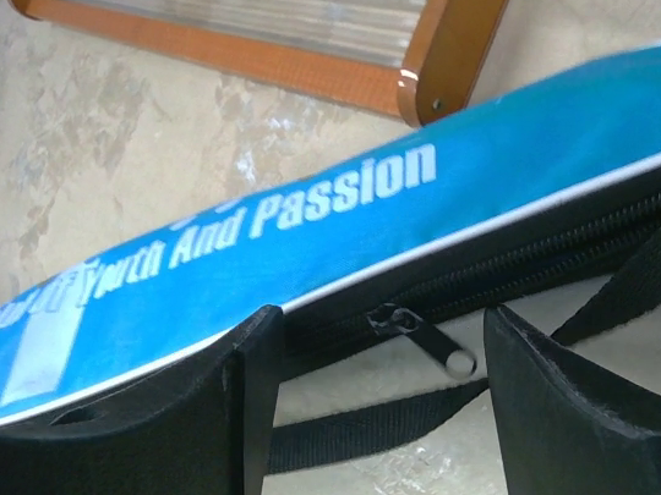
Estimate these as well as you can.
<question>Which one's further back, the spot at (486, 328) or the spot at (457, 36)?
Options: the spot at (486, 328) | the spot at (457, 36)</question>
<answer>the spot at (457, 36)</answer>
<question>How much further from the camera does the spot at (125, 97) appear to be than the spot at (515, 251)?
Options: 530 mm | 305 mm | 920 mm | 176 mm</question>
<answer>305 mm</answer>
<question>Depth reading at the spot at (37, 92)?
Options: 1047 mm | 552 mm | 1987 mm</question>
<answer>552 mm</answer>
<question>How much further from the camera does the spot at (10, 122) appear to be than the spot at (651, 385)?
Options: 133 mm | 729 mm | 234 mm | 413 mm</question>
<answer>413 mm</answer>
